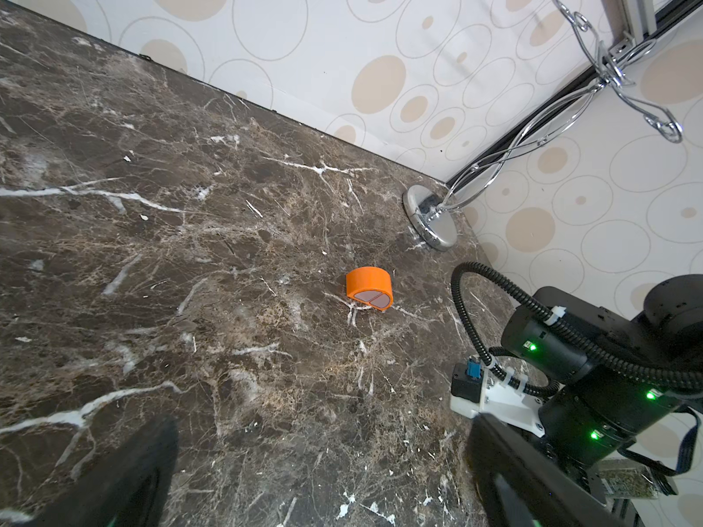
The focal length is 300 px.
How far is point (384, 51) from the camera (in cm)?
49.0
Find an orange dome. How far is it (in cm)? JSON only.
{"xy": [368, 288], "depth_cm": 36.5}
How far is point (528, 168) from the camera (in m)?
0.74
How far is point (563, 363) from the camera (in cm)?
26.1
